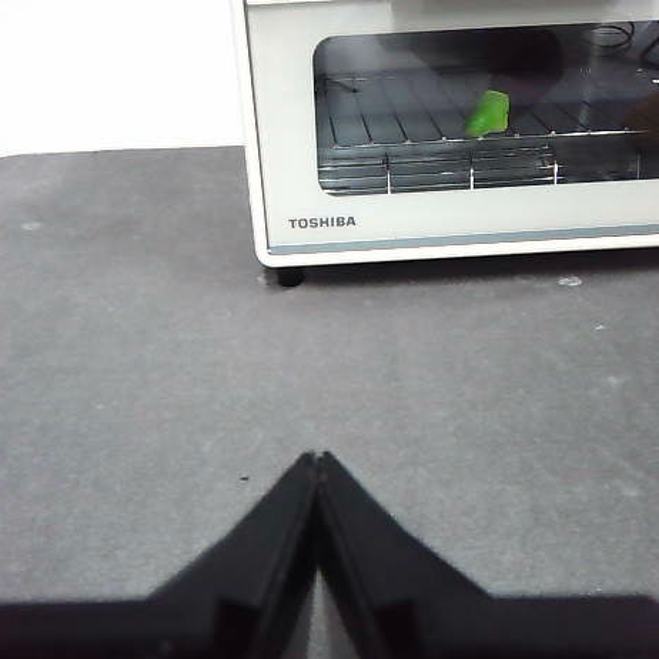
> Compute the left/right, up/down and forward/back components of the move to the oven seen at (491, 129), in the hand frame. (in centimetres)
10.1 right, 5.6 up, 29.2 forward
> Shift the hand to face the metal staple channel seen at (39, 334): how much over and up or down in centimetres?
No metal staple channel in view
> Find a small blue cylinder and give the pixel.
No small blue cylinder visible
